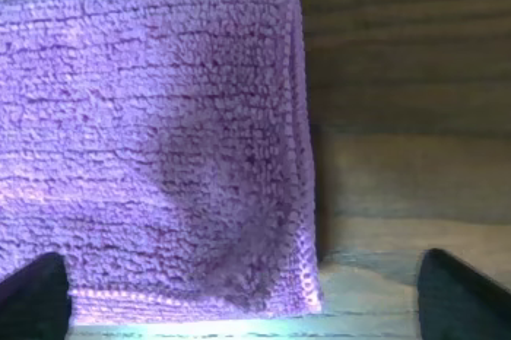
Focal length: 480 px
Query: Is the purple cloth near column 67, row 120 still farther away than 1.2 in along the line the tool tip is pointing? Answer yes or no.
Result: Yes.
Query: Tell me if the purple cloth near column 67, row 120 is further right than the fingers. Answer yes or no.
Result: No.
